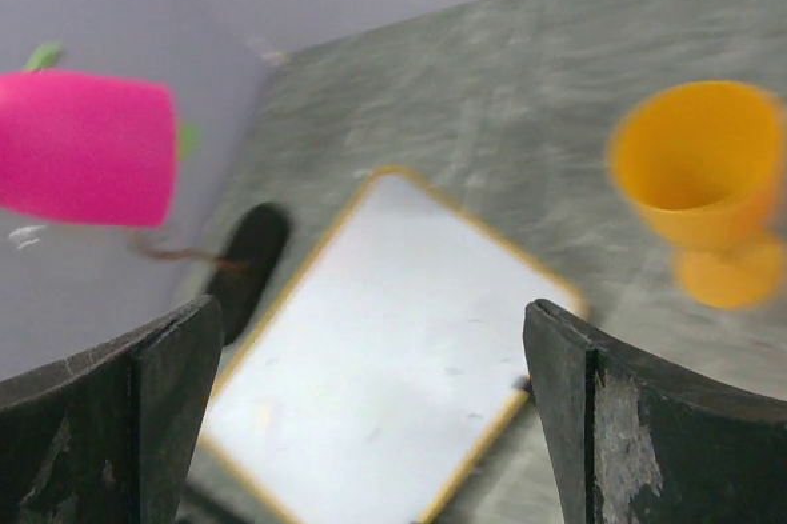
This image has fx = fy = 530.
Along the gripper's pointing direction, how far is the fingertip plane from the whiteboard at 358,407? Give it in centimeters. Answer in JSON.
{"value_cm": 9.2}

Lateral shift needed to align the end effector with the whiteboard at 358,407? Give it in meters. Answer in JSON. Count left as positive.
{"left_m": 0.026}

